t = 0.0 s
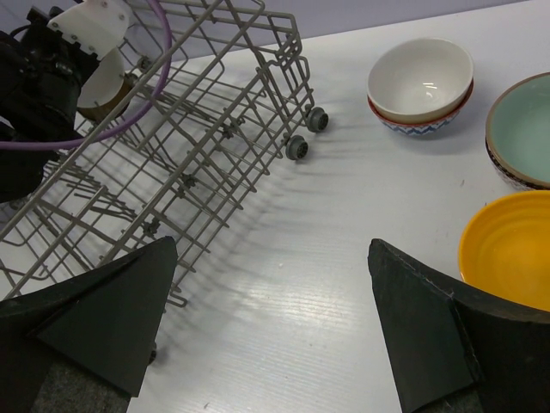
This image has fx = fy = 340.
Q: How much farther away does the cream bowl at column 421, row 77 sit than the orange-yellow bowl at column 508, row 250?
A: around 5.0 inches
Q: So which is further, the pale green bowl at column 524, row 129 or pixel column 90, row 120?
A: pixel column 90, row 120
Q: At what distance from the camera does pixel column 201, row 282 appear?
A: around 17.7 inches
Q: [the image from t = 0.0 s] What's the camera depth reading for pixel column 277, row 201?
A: around 18.3 inches
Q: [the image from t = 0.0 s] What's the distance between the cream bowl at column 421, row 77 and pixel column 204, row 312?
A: around 16.0 inches
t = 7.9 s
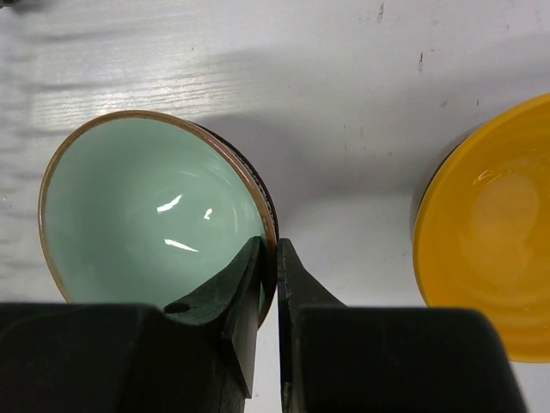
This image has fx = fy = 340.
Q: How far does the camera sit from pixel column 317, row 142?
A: around 8.3 inches
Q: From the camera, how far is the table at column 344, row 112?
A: around 8.1 inches
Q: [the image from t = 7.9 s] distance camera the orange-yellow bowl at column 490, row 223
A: around 7.7 inches
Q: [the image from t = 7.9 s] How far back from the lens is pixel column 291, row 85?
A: around 7.9 inches
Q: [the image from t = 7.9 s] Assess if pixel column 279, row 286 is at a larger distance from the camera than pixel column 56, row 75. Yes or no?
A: no
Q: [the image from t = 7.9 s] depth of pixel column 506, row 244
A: around 7.7 inches
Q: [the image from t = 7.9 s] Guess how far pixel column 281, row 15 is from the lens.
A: around 7.5 inches
